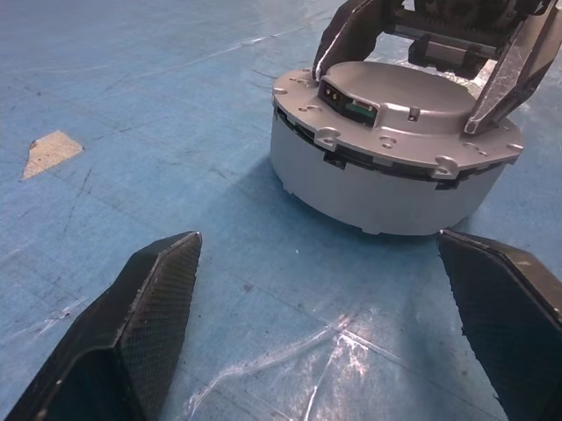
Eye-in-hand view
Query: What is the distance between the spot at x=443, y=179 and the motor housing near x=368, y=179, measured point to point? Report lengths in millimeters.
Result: 22 millimeters
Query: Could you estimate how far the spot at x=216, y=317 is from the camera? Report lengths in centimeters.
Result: It's 10.2 centimeters away.
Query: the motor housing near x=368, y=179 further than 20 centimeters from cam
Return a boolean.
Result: False
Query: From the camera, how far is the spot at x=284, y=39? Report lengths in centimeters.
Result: 31.0 centimeters.
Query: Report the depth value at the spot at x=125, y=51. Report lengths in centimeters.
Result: 25.2 centimeters from the camera.
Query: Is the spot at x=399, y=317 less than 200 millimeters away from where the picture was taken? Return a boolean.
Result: True
